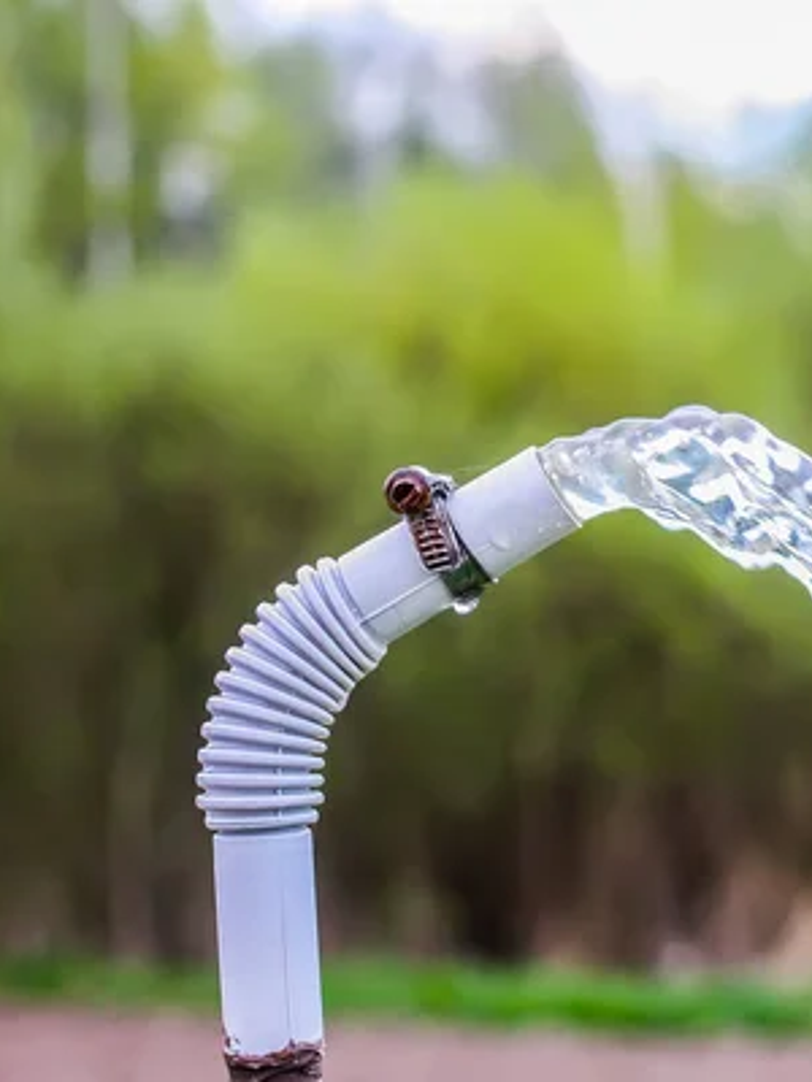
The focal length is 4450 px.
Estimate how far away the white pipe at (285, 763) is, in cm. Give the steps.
Opposite edges: (533, 448), (237, 1081)
True size: about 16.3 cm
Size in the image = sqrt((533 - 237)^2 + (1081 - 448)^2) = 699 px
Depth = focal length * true size / size in the image = 4450 * 16.3 / 699 = 103.8 cm
